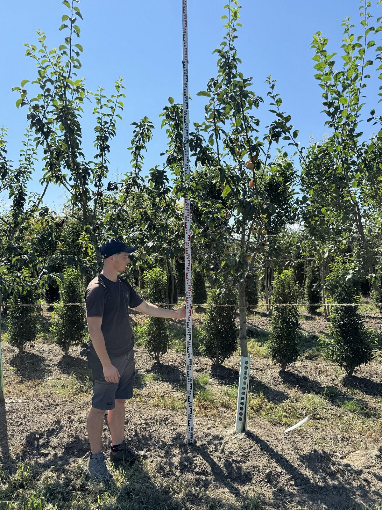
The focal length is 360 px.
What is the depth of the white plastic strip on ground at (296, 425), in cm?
366.0
